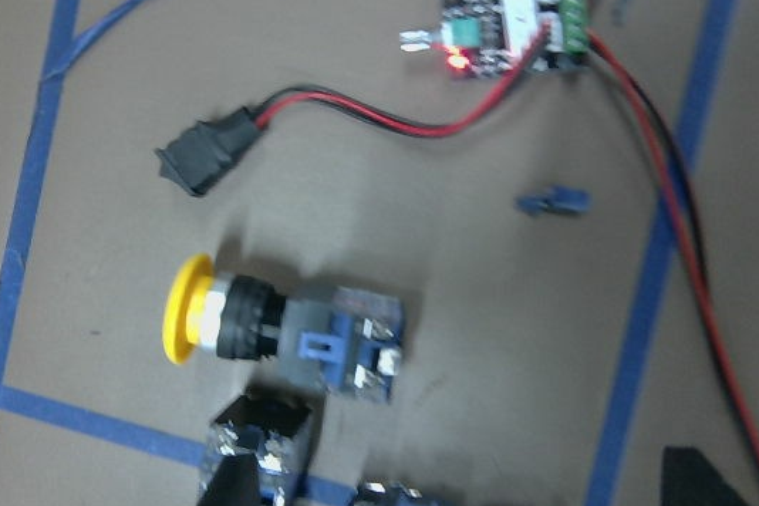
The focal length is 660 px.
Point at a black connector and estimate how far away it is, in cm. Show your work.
Position in the image: (195, 159)
Opposite edges: (171, 178), (253, 122)
Size in the image = sqrt((253 - 171)^2 + (178 - 122)^2) = 99 px
Real size ≈ 3.6 cm
Distance = focal length * real size / size in the image = 660 * 3.6 / 99 = 24.0 cm
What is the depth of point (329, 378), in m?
0.220
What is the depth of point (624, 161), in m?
0.242
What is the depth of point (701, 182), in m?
0.240
